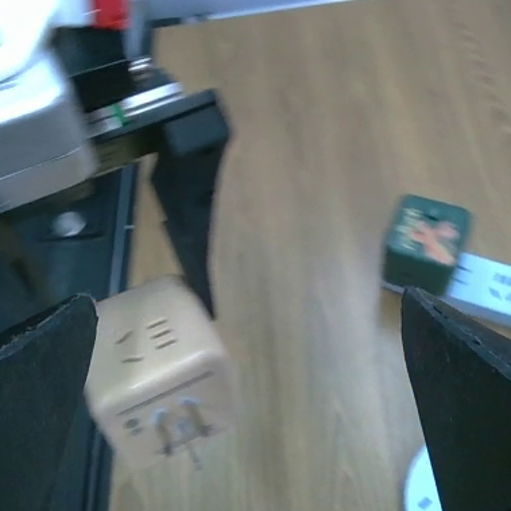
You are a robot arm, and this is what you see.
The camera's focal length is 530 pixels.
If the robot picked up the cream cube socket seen at <162, 387>, it would carry it to the dark green cube socket seen at <429, 232> by moving it to the right in the frame.
Sliding the dark green cube socket seen at <429, 232> over to the cream cube socket seen at <162, 387> would move it in the image in this vertical direction: down.
the depth move for the dark green cube socket seen at <429, 232> to reach the cream cube socket seen at <162, 387>, relative to the camera, is closer
